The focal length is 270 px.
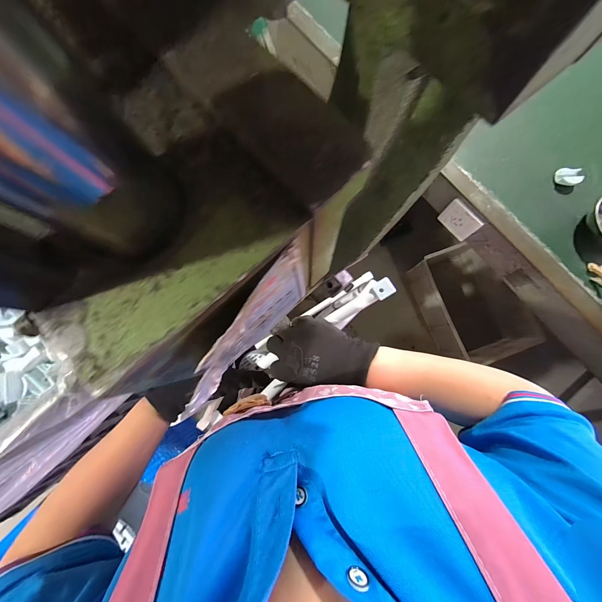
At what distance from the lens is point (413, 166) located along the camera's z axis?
133mm

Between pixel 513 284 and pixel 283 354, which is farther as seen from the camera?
pixel 513 284

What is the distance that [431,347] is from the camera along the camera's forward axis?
1.43 metres

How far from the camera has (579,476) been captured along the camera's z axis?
0.19 meters

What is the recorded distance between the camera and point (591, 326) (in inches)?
22.12

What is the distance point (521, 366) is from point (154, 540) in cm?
162.9

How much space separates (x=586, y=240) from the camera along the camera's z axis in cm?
57.6

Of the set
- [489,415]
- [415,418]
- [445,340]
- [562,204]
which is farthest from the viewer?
[445,340]

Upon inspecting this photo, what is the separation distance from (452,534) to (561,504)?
0.10 metres

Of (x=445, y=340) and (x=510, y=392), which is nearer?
(x=510, y=392)

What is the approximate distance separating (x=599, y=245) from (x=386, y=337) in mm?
1094

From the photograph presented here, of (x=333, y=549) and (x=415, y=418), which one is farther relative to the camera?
(x=415, y=418)

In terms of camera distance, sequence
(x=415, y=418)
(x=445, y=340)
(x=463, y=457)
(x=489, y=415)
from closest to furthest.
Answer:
(x=463, y=457)
(x=415, y=418)
(x=489, y=415)
(x=445, y=340)

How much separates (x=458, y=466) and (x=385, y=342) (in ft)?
4.84

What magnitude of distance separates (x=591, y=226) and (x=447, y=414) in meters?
0.61

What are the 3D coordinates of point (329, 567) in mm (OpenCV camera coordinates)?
(15, 139, 141)

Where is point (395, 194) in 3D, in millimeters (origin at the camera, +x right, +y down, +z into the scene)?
(53, -60, 149)

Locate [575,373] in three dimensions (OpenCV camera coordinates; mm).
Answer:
(1150, 304, 1121)

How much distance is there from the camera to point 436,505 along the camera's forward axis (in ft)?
0.54

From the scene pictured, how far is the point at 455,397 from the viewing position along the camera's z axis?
288 millimetres

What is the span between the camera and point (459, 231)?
67.7cm

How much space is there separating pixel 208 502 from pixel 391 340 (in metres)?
1.53

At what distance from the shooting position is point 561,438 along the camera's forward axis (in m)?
0.23
